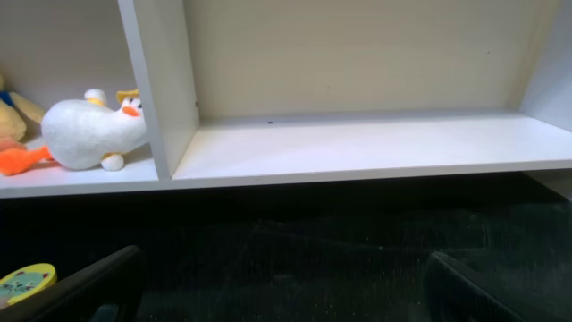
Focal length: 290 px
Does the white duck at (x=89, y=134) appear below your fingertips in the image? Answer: no
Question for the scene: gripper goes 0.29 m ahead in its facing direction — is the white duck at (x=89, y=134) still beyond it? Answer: no
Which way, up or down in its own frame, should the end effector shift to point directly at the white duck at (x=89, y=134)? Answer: down
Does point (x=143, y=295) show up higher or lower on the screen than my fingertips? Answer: lower
